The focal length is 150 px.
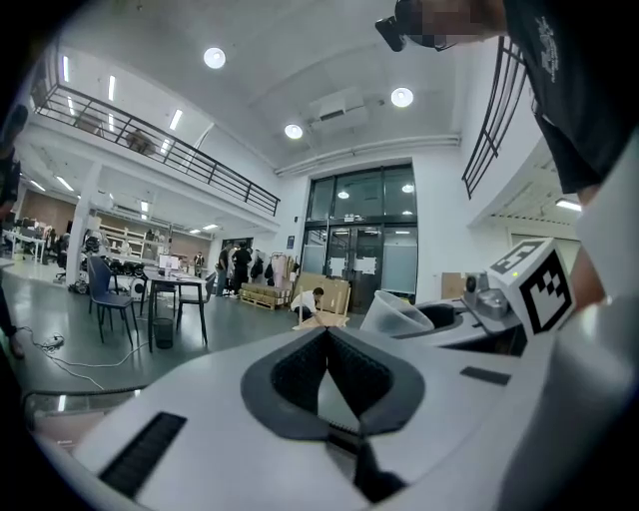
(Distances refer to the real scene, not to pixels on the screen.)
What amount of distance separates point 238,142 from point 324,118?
2.921 metres

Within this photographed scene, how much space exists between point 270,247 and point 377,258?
3.718m

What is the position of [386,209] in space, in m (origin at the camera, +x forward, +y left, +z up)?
(3.990, -1.833, 1.297)

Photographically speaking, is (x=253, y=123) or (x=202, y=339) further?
(x=253, y=123)

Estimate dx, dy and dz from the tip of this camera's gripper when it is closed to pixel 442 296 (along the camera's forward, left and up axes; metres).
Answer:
(2.454, -2.471, -0.816)

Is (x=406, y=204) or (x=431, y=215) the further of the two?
(x=406, y=204)

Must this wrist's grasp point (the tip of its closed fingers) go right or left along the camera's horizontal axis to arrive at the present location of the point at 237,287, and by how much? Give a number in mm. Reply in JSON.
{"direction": "left", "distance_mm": 2454}

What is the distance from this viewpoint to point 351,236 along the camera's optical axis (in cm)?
432.0

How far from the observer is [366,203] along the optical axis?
169.85 inches

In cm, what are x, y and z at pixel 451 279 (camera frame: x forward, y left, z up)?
(253.3, -267.1, -52.0)

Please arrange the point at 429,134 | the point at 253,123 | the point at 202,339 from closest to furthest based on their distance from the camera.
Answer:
the point at 202,339
the point at 429,134
the point at 253,123

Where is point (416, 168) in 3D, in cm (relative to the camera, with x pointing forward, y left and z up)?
(343.1, -261.0, 239.5)

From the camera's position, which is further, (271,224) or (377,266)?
(271,224)

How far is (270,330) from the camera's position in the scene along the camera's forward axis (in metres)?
2.140

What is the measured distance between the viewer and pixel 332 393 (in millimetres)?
1030

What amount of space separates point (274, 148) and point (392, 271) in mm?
5832

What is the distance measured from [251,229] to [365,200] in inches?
166.59

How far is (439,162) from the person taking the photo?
311.6 centimetres

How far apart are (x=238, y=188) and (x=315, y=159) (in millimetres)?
2579

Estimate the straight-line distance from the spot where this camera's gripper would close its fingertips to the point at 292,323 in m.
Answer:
2.828

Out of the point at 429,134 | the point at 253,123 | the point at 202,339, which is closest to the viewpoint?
the point at 202,339

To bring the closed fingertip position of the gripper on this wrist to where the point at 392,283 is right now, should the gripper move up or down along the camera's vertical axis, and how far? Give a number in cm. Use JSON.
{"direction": "down", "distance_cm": 69.4}

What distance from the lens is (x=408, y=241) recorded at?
3582 millimetres

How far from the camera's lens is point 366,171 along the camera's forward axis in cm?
441.8

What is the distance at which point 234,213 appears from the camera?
3801 mm

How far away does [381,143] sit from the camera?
3505 millimetres

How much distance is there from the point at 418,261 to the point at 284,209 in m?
4.664
